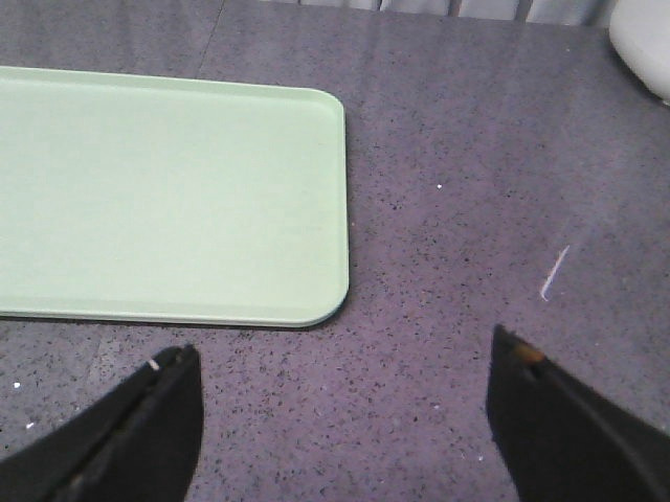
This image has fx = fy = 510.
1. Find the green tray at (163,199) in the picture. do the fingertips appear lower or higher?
Lower.
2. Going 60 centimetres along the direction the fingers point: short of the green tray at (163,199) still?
No.
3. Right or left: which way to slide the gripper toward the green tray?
left
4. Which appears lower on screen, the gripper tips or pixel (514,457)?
Pixel (514,457).
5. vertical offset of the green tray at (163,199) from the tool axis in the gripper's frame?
Down: 3.7 centimetres.
